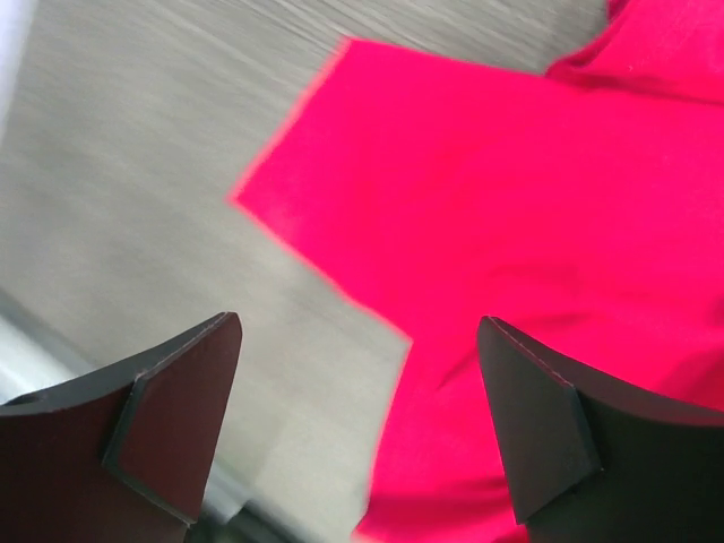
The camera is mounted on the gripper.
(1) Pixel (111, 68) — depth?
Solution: Approximately 0.253 meters
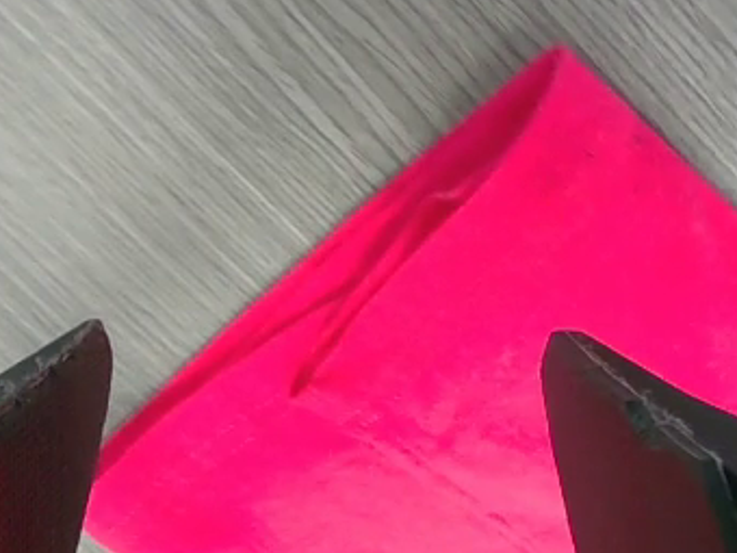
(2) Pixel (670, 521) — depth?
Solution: Approximately 0.096 meters
